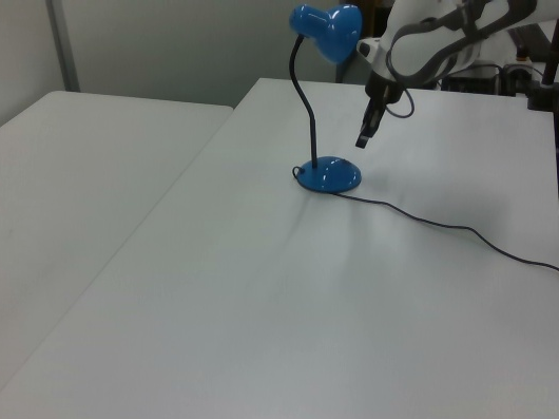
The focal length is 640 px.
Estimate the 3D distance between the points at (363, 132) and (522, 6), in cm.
42.2
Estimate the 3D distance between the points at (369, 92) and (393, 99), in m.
0.05
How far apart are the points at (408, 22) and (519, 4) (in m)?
0.23
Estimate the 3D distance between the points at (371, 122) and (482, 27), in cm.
32.7
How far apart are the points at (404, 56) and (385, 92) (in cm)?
17.8
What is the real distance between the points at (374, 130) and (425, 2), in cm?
25.9
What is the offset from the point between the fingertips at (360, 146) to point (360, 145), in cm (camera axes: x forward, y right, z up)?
-1.7, -0.4, -0.1
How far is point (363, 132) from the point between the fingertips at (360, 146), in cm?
7.3
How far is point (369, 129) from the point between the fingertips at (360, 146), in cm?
9.8
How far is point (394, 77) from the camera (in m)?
1.23
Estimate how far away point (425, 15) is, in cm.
114.3
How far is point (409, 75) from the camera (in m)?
1.09
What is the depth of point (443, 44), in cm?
104.1
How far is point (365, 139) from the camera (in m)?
1.37
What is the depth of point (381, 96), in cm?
127.0
